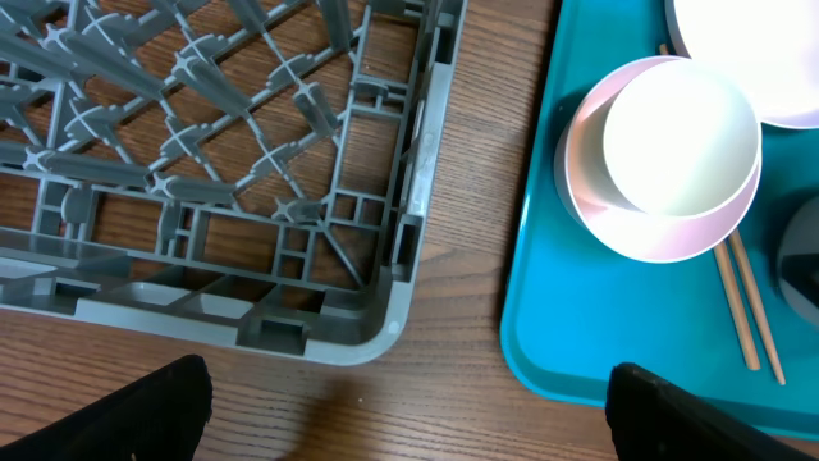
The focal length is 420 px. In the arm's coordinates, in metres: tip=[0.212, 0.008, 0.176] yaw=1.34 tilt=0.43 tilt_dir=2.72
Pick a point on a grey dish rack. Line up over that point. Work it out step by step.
Grey dish rack: at (232, 154)
Spot straight below the gripper: (390, 304)
Offset right in the image: about -0.100 m
Offset up in the image: about 0.077 m
Image right, in the arm's axes = (cos(yaw), sin(yaw)) = (cos(1.34), sin(1.34)) = (0.229, 0.973)
Image up, in the arm's axes = (-sin(yaw), cos(yaw)) = (-0.973, 0.229)
Move = offset right * image right + offset up * image up = -0.100 * (0.229, 0.973) + 0.077 * (-0.973, 0.229) = (-0.098, -0.080) m
Goal = tip + move = (0.212, 0.008) + (-0.098, -0.080) = (0.114, -0.072) m
Length of the move = sqrt((-0.098)^2 + (-0.080)^2) = 0.127 m
Already lined up (within 0.02 m)? 0.127 >= 0.02, so no
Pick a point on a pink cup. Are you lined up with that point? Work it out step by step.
Pink cup: at (640, 237)
Spot straight below the gripper: (390, 304)
Offset right in the image: about 0.143 m
Offset up in the image: about 0.027 m
Image right, in the arm's axes = (cos(yaw), sin(yaw)) = (cos(1.34), sin(1.34)) = (0.229, 0.973)
Image up, in the arm's axes = (-sin(yaw), cos(yaw)) = (-0.973, 0.229)
Move = offset right * image right + offset up * image up = 0.143 * (0.229, 0.973) + 0.027 * (-0.973, 0.229) = (0.006, 0.145) m
Goal = tip + move = (0.212, 0.008) + (0.006, 0.145) = (0.218, 0.153) m
Length of the move = sqrt(0.006^2 + 0.145^2) = 0.145 m
Lined up (within 0.02 m)? 0.145 >= 0.02, so no
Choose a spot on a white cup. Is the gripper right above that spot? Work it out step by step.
White cup: at (678, 133)
Spot straight below the gripper: (390, 304)
Offset right in the image: about 0.136 m
Offset up in the image: about 0.079 m
Image right, in the arm's axes = (cos(yaw), sin(yaw)) = (cos(1.34), sin(1.34)) = (0.229, 0.973)
Image up, in the arm's axes = (-sin(yaw), cos(yaw)) = (-0.973, 0.229)
Move = offset right * image right + offset up * image up = 0.136 * (0.229, 0.973) + 0.079 * (-0.973, 0.229) = (-0.046, 0.150) m
Goal = tip + move = (0.212, 0.008) + (-0.046, 0.150) = (0.166, 0.158) m
Length of the move = sqrt((-0.046)^2 + 0.150^2) = 0.157 m
Lined up (within 0.02 m)? 0.157 >= 0.02, so no
